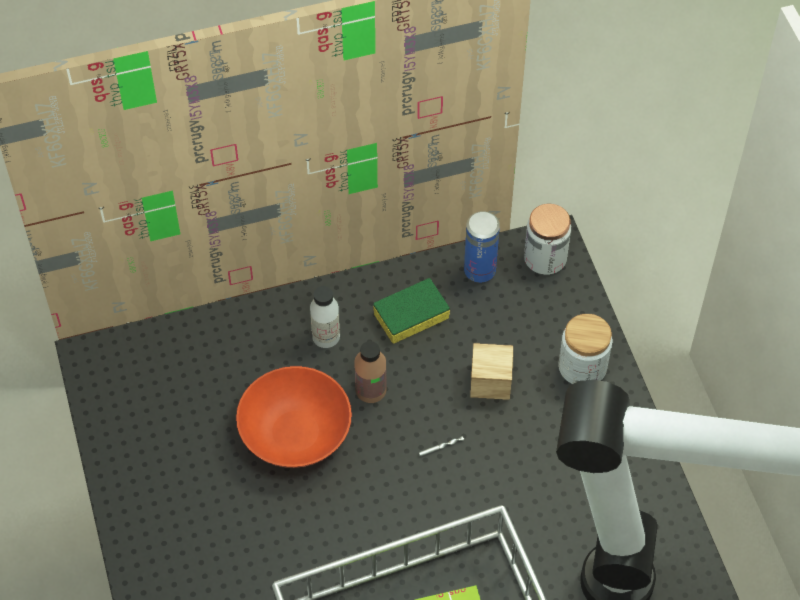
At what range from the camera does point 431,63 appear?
3.009 m

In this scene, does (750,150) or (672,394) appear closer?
(750,150)

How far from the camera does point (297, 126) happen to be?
304.3 cm

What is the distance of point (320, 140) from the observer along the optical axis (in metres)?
3.093

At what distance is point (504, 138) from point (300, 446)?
2.668ft

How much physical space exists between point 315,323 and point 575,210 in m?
1.112

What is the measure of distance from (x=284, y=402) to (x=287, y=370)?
2.11 inches

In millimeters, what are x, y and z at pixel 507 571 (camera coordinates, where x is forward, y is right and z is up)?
(2621, 160, -404)

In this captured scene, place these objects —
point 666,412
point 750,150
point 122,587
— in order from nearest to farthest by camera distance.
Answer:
point 666,412 < point 122,587 < point 750,150

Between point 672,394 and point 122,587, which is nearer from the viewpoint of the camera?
point 122,587

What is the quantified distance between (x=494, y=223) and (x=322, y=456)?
1.522ft

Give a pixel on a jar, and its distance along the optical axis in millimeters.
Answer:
(547, 239), 2828 millimeters

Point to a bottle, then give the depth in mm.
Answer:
(324,318), 2762 mm

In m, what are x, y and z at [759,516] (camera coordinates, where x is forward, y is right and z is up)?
(3.352, 0.684, -0.412)

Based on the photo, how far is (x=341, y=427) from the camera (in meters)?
2.723

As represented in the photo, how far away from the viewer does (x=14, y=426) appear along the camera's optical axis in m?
3.457

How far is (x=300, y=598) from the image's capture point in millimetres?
2585

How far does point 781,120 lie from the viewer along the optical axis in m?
2.803

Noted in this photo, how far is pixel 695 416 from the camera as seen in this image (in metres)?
2.280
